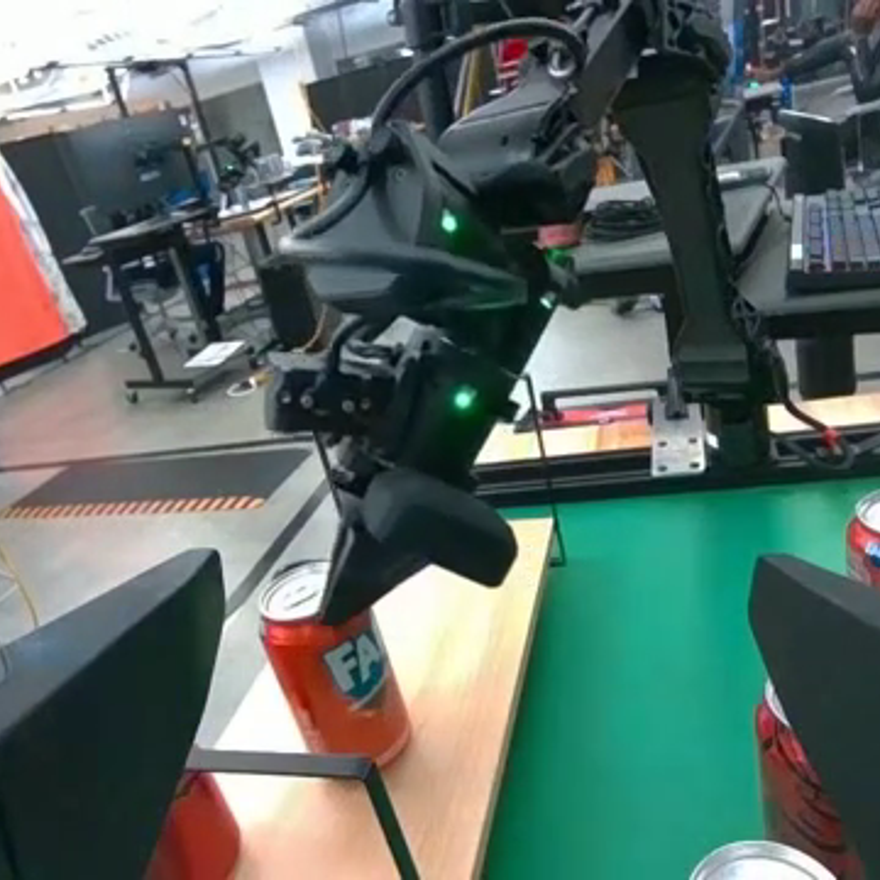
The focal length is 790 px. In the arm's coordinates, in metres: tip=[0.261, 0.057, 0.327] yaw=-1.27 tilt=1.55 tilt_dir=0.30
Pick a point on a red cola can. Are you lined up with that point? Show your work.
Red cola can: at (805, 827)
Where the gripper would land if lowered vertically: below the image
Gap right in the image: about 0.104 m
Gap up in the image: about 0.171 m
Image right, in the arm's axes = (cos(yaw), sin(yaw)) = (cos(-1.27), sin(-1.27)) = (0.296, -0.955)
Image up, in the arm's axes = (-sin(yaw), cos(yaw)) = (0.955, 0.296)
Move = gap right * image right + gap up * image up = 0.104 * (0.296, -0.955) + 0.171 * (0.955, 0.296) = (0.194, -0.049) m
Target = tip + move = (0.261, 0.057) + (0.194, -0.049) = (0.455, 0.008) m
Length of the move = sqrt(0.194^2 + (-0.049)^2) = 0.200 m
Lined up (within 0.02 m)? 0.200 >= 0.02, so no
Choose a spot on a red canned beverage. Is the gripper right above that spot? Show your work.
Red canned beverage: at (326, 658)
Where the gripper would land if lowered vertically: below the image
Gap right in the image: about -0.110 m
Gap up in the image: about 0.274 m
Image right, in the arm's axes = (cos(yaw), sin(yaw)) = (cos(-1.27), sin(-1.27)) = (0.296, -0.955)
Image up, in the arm's axes = (-sin(yaw), cos(yaw)) = (0.955, 0.296)
Move = gap right * image right + gap up * image up = -0.110 * (0.296, -0.955) + 0.274 * (0.955, 0.296) = (0.229, 0.186) m
Target = tip + move = (0.261, 0.057) + (0.229, 0.186) = (0.490, 0.243) m
Length of the move = sqrt(0.229^2 + 0.186^2) = 0.295 m
Lined up (within 0.02 m)? 0.295 >= 0.02, so no
